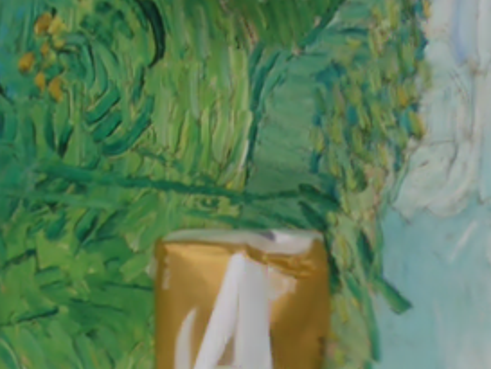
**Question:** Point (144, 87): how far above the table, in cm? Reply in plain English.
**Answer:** Measured up from the table, point (144, 87) is at 0 cm.

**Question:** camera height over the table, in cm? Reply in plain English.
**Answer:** The camera is 48 cm above the table.

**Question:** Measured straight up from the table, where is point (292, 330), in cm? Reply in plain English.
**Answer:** Point (292, 330) is 5 cm above the table.

